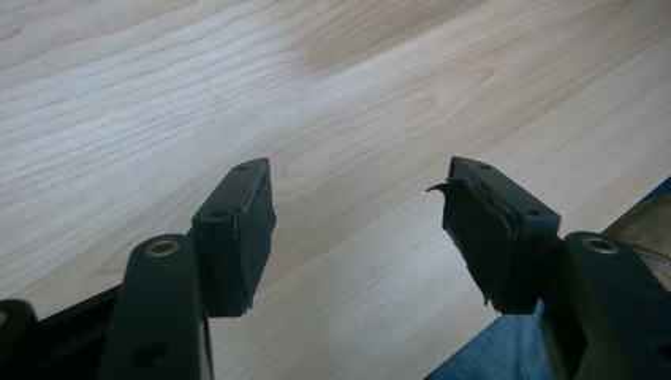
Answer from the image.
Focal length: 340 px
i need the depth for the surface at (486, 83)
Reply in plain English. I'd say 22.2 cm.
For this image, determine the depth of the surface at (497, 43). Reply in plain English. 23.0 cm, roughly.
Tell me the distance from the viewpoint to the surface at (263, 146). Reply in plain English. Roughly 18.5 cm from the viewpoint.
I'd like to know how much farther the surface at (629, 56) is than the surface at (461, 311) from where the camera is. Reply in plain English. The surface at (629, 56) is 6.4 cm farther back.
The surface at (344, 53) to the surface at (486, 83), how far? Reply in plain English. Best guess: 9.5 cm.
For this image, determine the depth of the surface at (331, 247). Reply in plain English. Its depth is about 18.1 cm.
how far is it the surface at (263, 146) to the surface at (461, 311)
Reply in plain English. ~14.1 cm
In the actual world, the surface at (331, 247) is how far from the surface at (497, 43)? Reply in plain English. About 17.8 cm, straight-line.
